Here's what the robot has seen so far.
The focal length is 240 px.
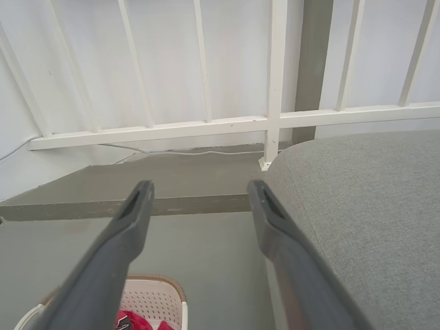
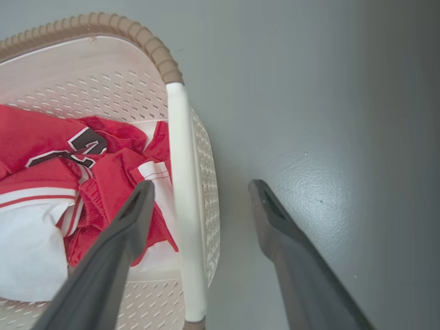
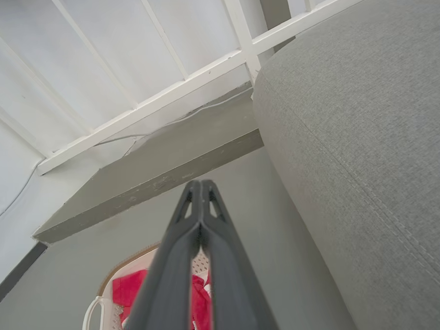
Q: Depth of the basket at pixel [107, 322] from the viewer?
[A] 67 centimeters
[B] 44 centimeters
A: B
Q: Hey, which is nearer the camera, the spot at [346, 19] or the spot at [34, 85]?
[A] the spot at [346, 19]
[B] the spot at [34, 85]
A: A
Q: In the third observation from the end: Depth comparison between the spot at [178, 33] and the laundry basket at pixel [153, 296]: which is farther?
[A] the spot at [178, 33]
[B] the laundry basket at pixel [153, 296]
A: A
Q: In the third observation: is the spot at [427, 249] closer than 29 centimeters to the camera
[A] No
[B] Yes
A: B
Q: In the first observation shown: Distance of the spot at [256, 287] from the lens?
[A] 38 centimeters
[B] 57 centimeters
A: B
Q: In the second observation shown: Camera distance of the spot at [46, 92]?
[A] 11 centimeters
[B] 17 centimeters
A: B
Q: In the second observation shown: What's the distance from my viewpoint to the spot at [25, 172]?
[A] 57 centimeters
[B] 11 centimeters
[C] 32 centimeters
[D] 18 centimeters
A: D
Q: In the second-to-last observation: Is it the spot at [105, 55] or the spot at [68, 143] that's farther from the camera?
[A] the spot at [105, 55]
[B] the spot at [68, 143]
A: B
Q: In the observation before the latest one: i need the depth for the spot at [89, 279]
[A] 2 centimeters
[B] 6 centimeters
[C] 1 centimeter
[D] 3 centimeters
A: B
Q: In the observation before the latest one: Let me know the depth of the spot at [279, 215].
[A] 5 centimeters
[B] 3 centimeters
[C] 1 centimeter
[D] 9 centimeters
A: D
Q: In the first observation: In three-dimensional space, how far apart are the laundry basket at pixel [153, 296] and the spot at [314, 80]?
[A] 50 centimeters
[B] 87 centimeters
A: B
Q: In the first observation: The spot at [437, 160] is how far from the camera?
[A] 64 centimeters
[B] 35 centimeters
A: B
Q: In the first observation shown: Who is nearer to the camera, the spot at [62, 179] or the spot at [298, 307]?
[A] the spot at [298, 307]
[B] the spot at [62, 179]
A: A
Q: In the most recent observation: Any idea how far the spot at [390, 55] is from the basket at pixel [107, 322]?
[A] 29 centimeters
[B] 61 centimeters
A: B
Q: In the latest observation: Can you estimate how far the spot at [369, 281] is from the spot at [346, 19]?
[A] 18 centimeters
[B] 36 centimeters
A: B
